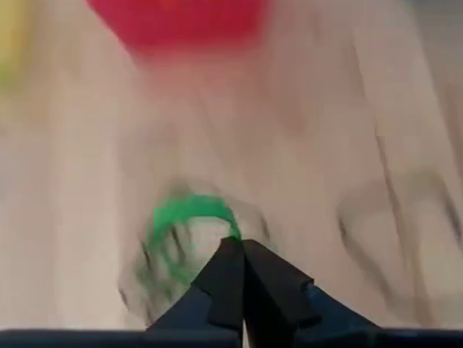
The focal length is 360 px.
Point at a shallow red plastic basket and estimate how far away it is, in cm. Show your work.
Location: (158, 21)
Edge pixels: (106, 22), (262, 22)
Size in pixels = 262 - 106 = 156 px
True size ≈ 11.0 cm
Distance from the camera = focal length × true size / size in pixels = 360 × 11.0 / 156 = 25.4 cm
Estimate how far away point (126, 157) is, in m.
0.27
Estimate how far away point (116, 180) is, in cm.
26.7
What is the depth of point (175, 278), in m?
0.24
